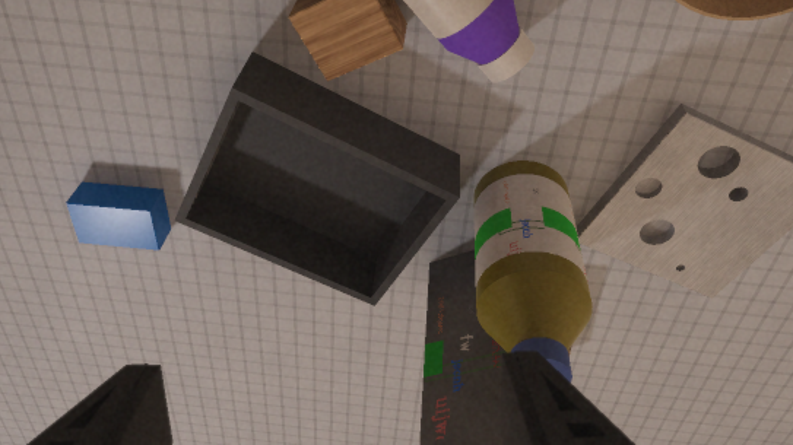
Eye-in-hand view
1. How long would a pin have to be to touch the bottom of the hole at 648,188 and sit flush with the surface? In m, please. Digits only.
0.005
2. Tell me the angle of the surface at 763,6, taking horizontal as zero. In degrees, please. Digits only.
67
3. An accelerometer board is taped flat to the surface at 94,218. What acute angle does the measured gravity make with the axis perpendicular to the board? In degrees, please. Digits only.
0
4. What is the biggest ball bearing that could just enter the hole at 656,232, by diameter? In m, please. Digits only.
0.022
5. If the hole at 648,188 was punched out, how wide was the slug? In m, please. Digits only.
0.016
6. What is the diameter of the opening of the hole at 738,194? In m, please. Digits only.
0.012
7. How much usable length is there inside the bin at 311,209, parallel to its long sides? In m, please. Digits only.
0.134
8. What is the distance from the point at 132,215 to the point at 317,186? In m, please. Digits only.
0.130
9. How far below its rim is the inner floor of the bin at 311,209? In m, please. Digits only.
0.039
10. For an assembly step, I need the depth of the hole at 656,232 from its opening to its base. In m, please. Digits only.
0.008
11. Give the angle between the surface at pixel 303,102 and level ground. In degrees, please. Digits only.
90
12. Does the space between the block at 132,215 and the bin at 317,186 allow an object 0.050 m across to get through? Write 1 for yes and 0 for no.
0
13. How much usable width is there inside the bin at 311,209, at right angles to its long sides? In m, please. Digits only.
0.100
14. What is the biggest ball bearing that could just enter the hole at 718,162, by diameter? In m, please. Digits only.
0.024
